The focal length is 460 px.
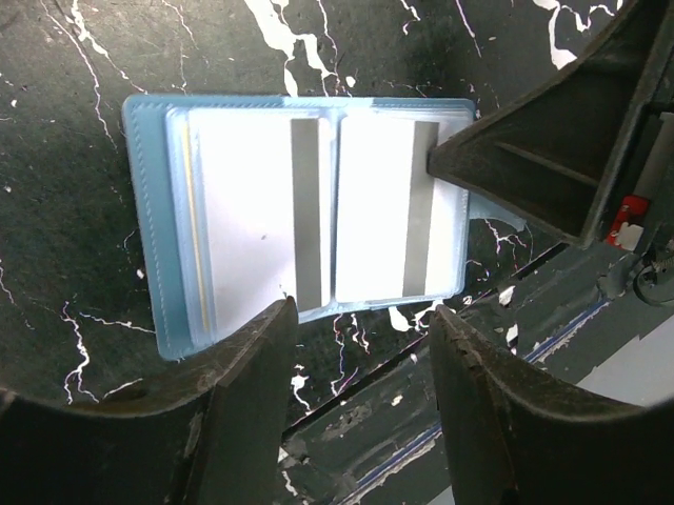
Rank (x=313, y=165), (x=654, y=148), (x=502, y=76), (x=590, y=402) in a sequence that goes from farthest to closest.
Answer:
1. (x=502, y=76)
2. (x=313, y=165)
3. (x=654, y=148)
4. (x=590, y=402)

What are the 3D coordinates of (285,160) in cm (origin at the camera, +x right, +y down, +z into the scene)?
(-2.1, -3.8, 18.9)

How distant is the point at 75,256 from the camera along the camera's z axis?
0.180 meters

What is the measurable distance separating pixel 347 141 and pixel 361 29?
0.157ft

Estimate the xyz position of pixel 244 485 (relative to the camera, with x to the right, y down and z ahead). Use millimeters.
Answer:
(-18, 47, 92)

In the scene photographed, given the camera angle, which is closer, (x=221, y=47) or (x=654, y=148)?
(x=654, y=148)

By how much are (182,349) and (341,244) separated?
82 mm

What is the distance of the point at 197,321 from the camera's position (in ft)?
0.649

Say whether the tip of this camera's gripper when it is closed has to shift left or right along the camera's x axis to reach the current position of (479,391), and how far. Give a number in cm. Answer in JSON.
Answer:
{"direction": "right", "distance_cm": 1.9}

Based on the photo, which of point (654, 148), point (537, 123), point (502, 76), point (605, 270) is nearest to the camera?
point (654, 148)

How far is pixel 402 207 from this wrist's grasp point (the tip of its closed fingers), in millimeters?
79

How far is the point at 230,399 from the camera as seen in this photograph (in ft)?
0.267

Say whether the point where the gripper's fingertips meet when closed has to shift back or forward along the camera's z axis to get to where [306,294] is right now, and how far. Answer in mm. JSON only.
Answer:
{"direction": "forward", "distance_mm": 60}

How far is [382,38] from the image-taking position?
0.654ft

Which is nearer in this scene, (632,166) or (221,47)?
(632,166)

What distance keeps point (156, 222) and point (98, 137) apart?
36 millimetres

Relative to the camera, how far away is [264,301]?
0.203 meters

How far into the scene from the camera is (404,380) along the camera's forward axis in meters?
0.271

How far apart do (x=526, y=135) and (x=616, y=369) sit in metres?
0.283

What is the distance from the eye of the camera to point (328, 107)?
0.193 meters

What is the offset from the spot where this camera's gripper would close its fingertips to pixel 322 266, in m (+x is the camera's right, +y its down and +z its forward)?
(-0.014, -0.013, 0.059)

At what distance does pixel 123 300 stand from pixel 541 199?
0.174 meters

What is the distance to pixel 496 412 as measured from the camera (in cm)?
7.2

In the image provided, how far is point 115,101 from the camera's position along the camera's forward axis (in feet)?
0.555

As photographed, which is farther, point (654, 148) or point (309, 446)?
point (309, 446)

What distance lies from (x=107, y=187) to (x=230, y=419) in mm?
128

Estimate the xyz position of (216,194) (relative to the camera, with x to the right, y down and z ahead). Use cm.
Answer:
(-4.8, -2.3, 18.4)
